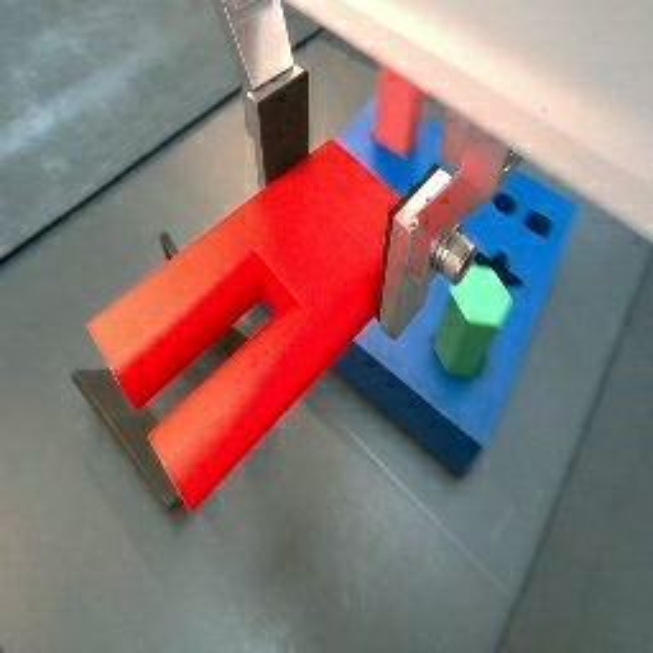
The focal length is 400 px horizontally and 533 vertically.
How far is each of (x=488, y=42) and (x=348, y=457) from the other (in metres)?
0.28

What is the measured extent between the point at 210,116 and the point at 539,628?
0.52 meters

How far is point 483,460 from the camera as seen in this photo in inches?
12.62

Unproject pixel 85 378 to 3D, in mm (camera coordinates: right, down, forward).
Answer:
(-182, 31, 307)

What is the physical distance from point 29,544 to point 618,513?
417 mm

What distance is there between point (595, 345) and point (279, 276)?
1.189ft

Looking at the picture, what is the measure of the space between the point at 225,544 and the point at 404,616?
13.2 cm

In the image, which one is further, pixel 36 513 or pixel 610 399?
pixel 610 399

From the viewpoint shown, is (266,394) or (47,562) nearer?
(266,394)

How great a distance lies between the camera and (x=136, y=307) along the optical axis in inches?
4.99

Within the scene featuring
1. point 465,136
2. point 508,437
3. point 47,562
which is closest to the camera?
point 465,136

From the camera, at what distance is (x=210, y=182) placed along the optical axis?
0.46 meters

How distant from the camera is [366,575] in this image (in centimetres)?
28.3

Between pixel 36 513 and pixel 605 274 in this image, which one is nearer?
pixel 36 513

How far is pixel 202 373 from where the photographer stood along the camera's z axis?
13.51 inches

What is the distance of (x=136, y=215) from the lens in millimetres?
433

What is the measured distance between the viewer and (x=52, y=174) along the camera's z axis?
16.45 inches

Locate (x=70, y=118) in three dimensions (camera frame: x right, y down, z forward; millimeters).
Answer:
(-270, -169, 427)

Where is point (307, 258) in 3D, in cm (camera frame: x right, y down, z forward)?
(-0.4, -1.7, 13.5)

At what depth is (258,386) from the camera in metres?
0.12

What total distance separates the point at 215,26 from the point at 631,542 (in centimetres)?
58.2

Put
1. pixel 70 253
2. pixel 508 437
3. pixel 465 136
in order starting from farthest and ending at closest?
pixel 70 253 → pixel 508 437 → pixel 465 136

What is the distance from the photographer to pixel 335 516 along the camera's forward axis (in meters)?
0.30
